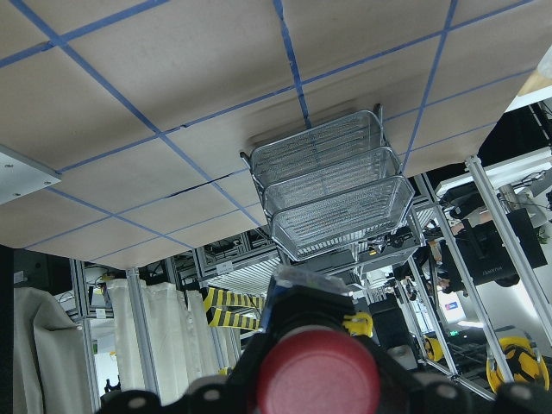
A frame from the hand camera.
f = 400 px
pixel <23, 141> camera range	22.7 inches
depth of pixel <51, 211>	31.8 inches
real distance pixel <23, 141> to pixel <33, 46>	7.7 inches
pixel <209, 159> camera distance	30.9 inches
distance from camera to pixel <33, 46>	16.9 inches
pixel <216, 385> camera range	4.4 inches
camera range to pixel <15, 87>	18.8 inches
